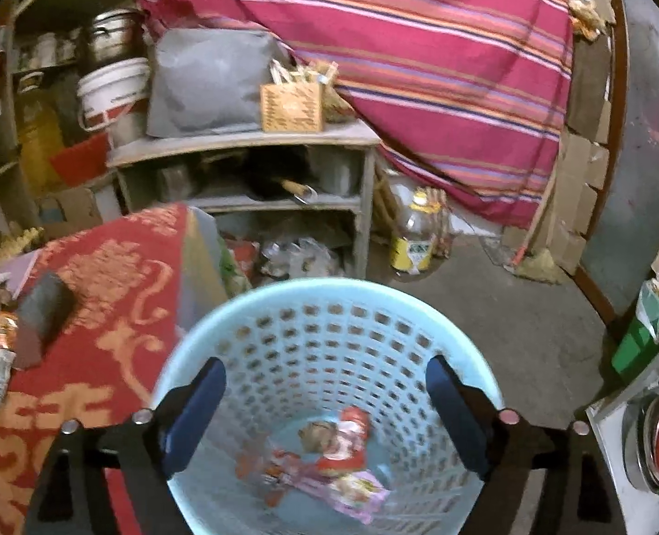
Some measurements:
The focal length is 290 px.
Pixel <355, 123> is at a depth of 79 cm.
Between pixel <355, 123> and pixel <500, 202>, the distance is 80 cm.
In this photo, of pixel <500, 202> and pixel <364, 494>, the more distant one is pixel <500, 202>.
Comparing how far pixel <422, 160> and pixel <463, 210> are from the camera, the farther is pixel <463, 210>.
